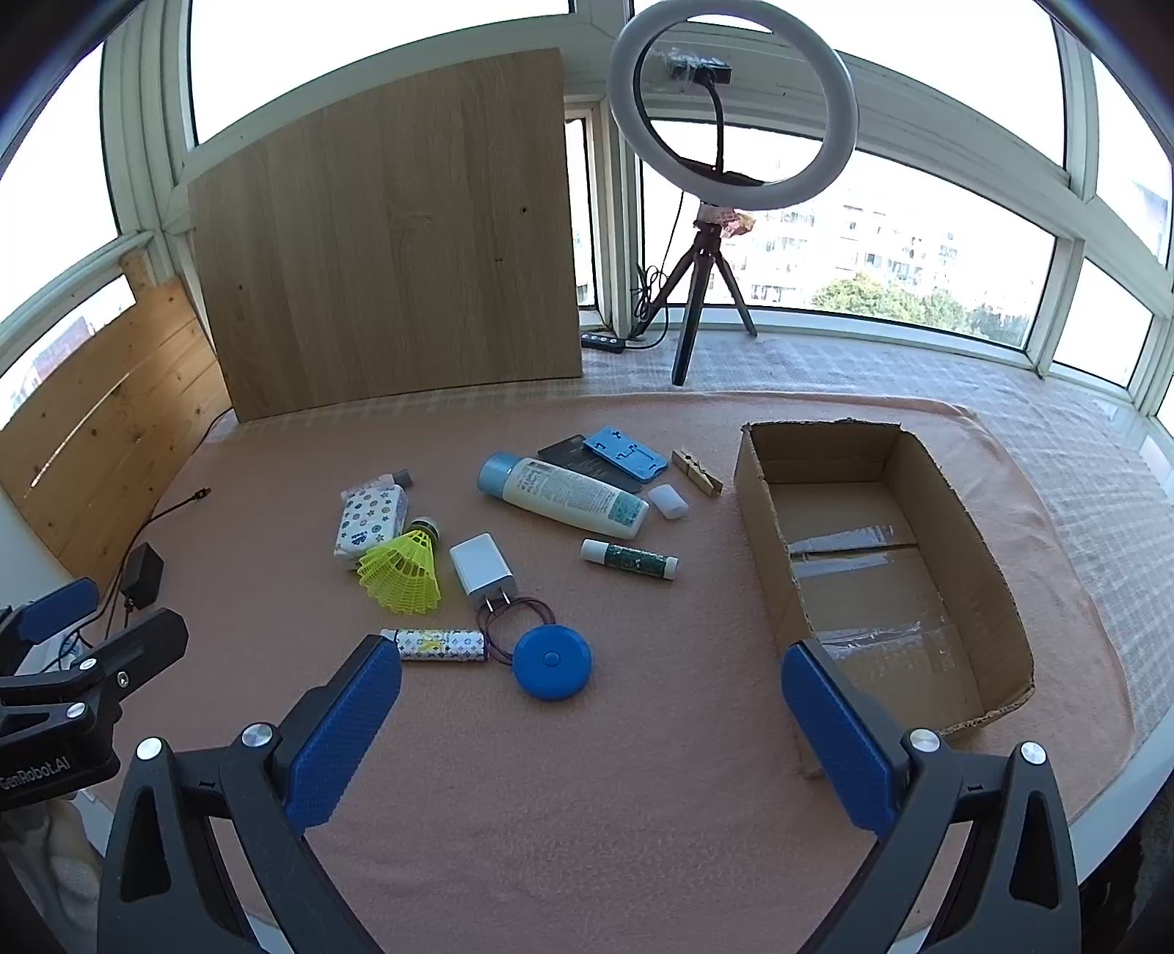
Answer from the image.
check: width of the round blue tape measure at (552, 657) < 6 cm?

Yep

check: width of the white charger at (483, 574) < 5.2 cm?

Yep

Of the round blue tape measure at (552, 657) and the green lip balm at (621, 558), which lies nearer to the camera? Reply in plain English.

Comparing the round blue tape measure at (552, 657) and the green lip balm at (621, 558), the smaller distance from the camera belongs to the round blue tape measure.

Please report the distance between the lens and the cardboard box at (874, 561). Report lengths in cm. Reply in plain English.

The distance between the lens and the cardboard box at (874, 561) is 31 cm.

For this image, determine the depth of the pink cloth at (646, 813). Report lengths in cm. Reply in plain English.

The depth of the pink cloth at (646, 813) is 21 cm.

